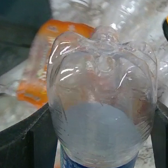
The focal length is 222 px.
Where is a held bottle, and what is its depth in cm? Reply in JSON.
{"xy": [100, 108], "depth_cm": 11.3}
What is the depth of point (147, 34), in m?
0.302
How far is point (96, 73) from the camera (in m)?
0.114
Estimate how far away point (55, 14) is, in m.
0.403
